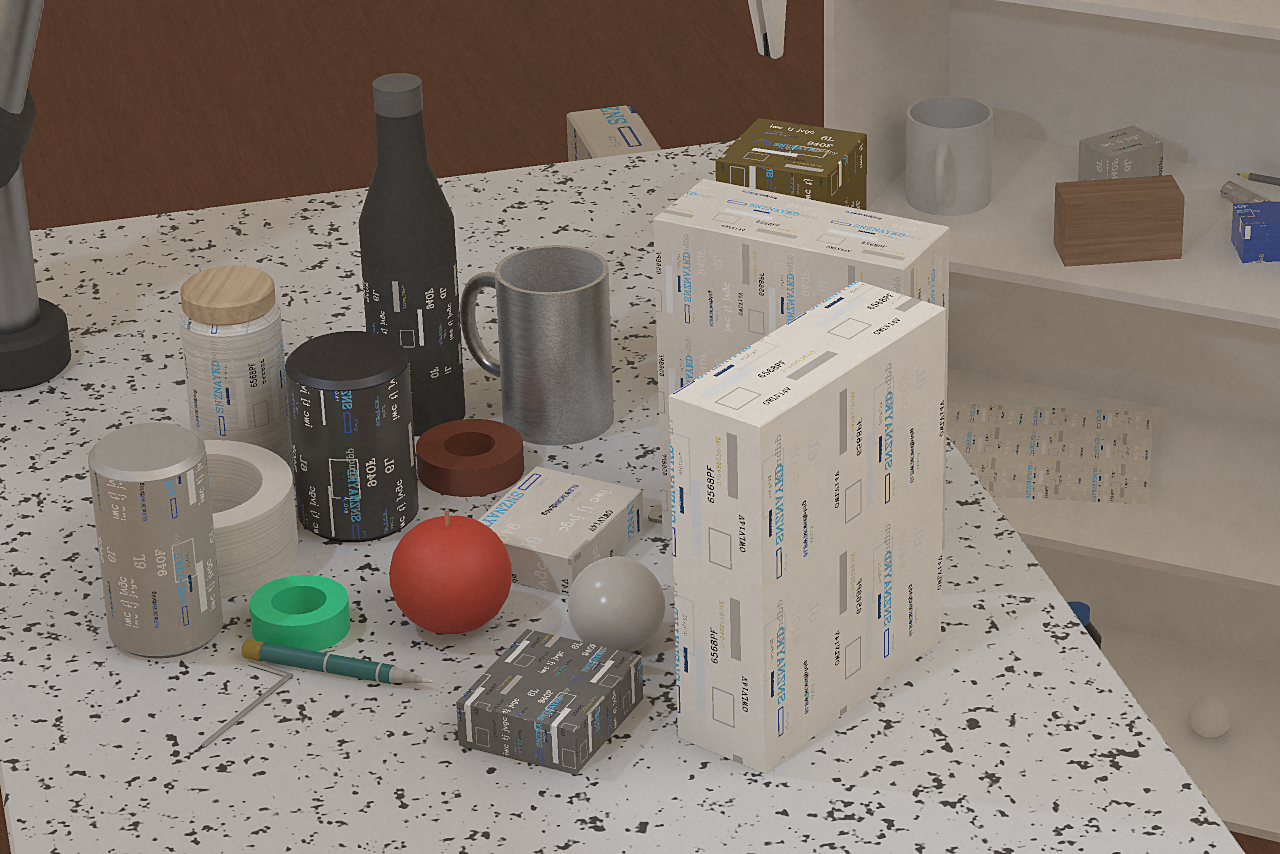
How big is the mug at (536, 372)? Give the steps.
Physical size ~ 12.6 cm
Endpoints: (532, 247), (539, 444)
Apparent size = sqrt((539 - 532)**2 + (444 - 247)**2) = 197 px
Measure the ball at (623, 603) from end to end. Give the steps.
Physical size ~ 5.4 cm
Endpoints: (570, 591), (664, 613)
Apparent size = sqrt((664 - 570)**2 + (613 - 591)**2) = 97 px
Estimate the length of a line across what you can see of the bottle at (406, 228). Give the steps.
Physical size ~ 23.6 cm
Endpoints: (395, 73), (421, 434)
Apparent size = sqrt((421 - 395)**2 + (434 - 73)**2) = 362 px
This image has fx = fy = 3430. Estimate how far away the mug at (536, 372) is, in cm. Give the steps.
Distance = focal length * physical size / apparent size = 3430 * 12.6 / 197 = 219.4 cm
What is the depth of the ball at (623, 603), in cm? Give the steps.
Distance = focal length * physical size / apparent size = 3430 * 5.4 / 97 = 190.9 cm
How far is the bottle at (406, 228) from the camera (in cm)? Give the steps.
Distance = focal length * physical size / apparent size = 3430 * 23.6 / 362 = 223.6 cm
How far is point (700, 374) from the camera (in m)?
2.002
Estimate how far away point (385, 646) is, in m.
1.969
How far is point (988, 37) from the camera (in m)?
3.416
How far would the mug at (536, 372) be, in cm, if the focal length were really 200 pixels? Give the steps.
Distance = focal length * physical size / apparent size = 200 * 12.6 / 197 = 12.8 cm
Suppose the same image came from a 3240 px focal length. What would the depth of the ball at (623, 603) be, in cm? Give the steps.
Distance = focal length * physical size / apparent size = 3240 * 5.4 / 97 = 180.4 cm
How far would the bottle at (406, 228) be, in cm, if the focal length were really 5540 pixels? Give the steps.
Distance = focal length * physical size / apparent size = 5540 * 23.6 / 362 = 361.2 cm
